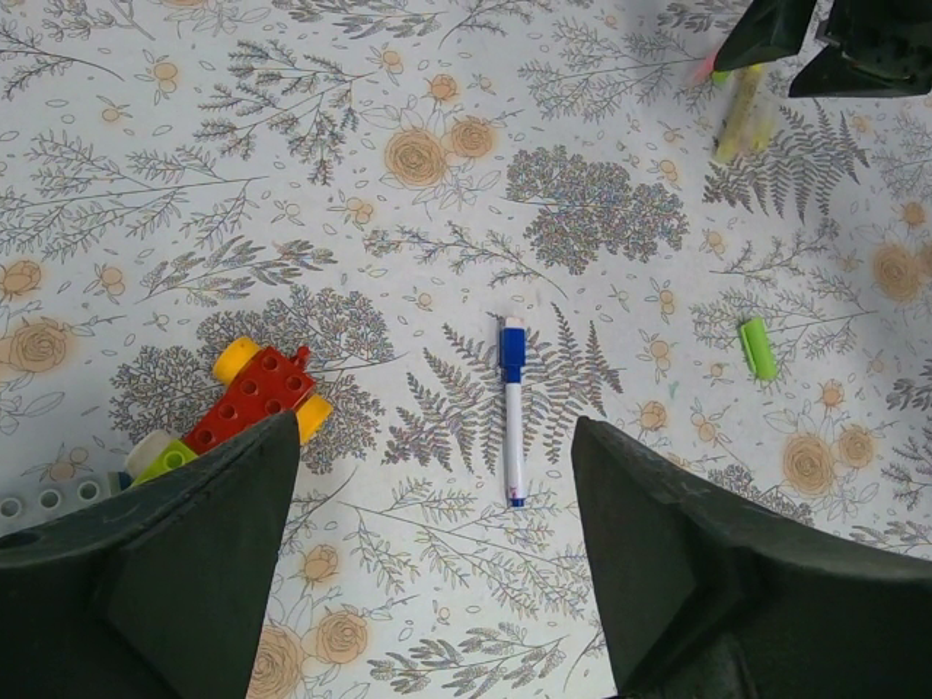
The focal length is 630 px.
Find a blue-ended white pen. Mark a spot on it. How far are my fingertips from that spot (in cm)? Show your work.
Where the fingertips would meet: at (432, 435), depth: about 14.9 cm
Blue-ended white pen: at (513, 338), depth: about 37.2 cm
Forward = object depth - fingertip depth = 37.2 - 14.9 = 22.3 cm
Right of the fingertips: about 4.5 cm
Down from the fingertips: about -2.9 cm
Distance = sqrt(forward^2 + right^2 + down^2) = sqrt(22.3^2 + 4.5^2 + (-2.9)^2) = 22.9 cm
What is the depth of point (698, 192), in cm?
43.7
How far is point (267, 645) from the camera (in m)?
0.32
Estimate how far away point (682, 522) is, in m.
0.08
